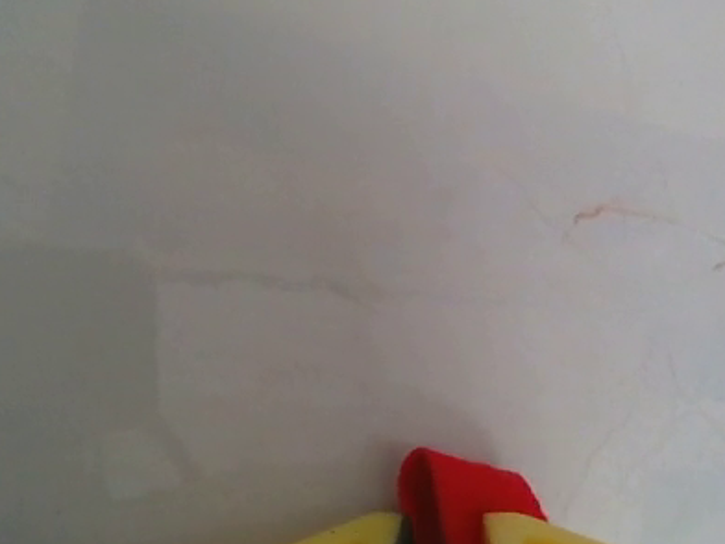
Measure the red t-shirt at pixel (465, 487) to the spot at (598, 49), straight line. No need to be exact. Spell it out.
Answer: Seven centimetres
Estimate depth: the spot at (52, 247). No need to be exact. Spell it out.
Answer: Eight centimetres
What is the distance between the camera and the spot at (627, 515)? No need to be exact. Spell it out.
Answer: Eleven centimetres
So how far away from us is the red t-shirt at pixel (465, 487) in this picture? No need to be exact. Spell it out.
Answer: Nine centimetres
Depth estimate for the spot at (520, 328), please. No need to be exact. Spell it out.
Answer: Eleven centimetres
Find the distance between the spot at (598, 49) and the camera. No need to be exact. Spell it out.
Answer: Twelve centimetres
